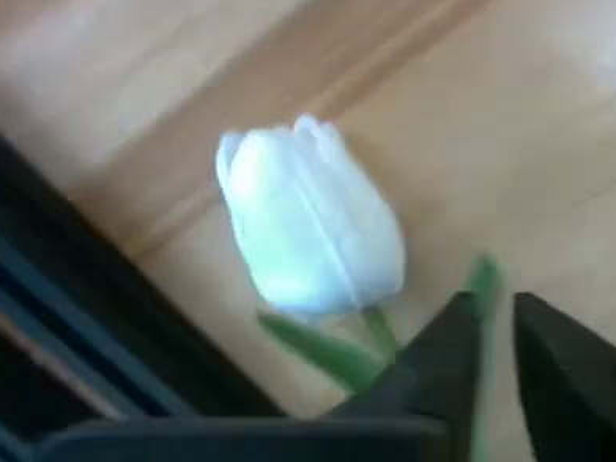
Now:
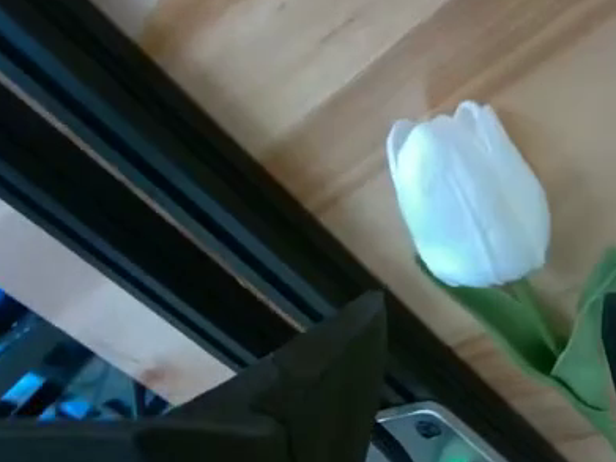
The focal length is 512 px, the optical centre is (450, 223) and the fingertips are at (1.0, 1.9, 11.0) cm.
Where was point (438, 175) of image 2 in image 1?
[279, 178]
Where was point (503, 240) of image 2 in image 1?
[359, 250]
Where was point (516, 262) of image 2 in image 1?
[375, 276]
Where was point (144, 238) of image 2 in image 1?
out of view
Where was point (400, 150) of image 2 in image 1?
[234, 157]
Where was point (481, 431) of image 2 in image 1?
out of view
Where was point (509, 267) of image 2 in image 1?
[369, 282]
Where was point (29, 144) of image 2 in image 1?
out of view
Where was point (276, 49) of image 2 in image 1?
[92, 64]
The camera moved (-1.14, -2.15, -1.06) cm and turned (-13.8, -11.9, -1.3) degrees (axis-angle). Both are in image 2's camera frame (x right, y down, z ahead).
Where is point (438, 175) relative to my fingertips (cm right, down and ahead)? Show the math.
In image 1: (279, 178)
Lens distortion: small
Without the rotation = (279, 178) rotated by (13.8, 11.9, 1.3) degrees = (388, 51)
Disparity in y = 51 - 175 = -124 px
Pixels from centre = 51 - 223 = -172 px
Depth = (focal length * move down - pixels from centre * move ahead) / disparity = (512 * (-2.15) - (-172) * (-1.06)) / (-124) = (-1100.8 - 182.32) / (-124) = -1283.12 / (-124) = 10.3 cm
Right of the camera = (x - centre x) * depth / focal length = (438 - 450) * 10.3 / 512 = -0.2 cm
Down from the camera = (y - centre y) * depth / focal length = (175 - 223) * 10.3 / 512 = -1.0 cm
Offset = (right, down, depth) - fingertips = (-0.2, -1.0, 10.3) - (1.0, 1.9, 11.0) = (-1.2, -2.9, -0.7) cm
Would closing now pinch that exact spot? no
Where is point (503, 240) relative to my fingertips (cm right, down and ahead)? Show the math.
In image 1: (359, 250)
Lens distortion: small
Without the rotation = (359, 250) rotated by (13.8, 11.9, 1.3) degrees = (467, 125)
Disparity in y = 125 - 240 = -115 px
Pixels from centre = 125 - 223 = -98 px
Depth = (focal length * move down - pixels from centre * move ahead) / disparity = (512 * (-2.15) - (-98) * (-1.06)) / (-115) = (-1100.8 - 103.88) / (-115) = -1204.68 / (-115) = 10.5 cm
Right of the camera = (x - centre x) * depth / focal length = (503 - 450) * 10.5 / 512 = 1.1 cm
Down from the camera = (y - centre y) * depth / focal length = (240 - 223) * 10.5 / 512 = 0.3 cm
Offset = (right, down, depth) - fingertips = (1.1, 0.3, 10.5) - (1.0, 1.9, 11.0) = (0.1, -1.6, -0.5) cm
Would closing now pinch that exact spot? maybe
